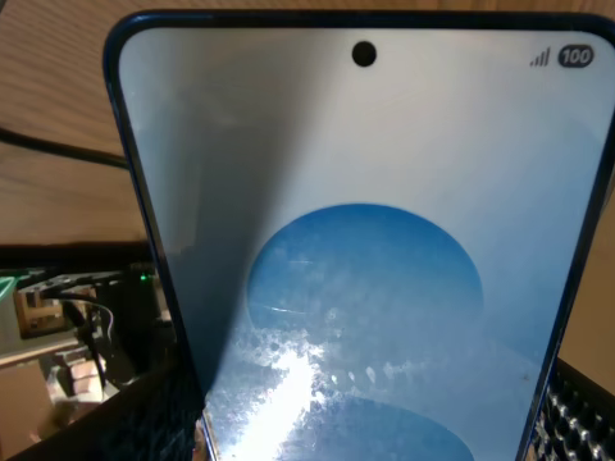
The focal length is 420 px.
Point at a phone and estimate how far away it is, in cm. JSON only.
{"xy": [372, 151], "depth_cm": 6.4}
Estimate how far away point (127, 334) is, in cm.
46.0
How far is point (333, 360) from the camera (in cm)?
8.3
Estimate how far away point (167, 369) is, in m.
0.083
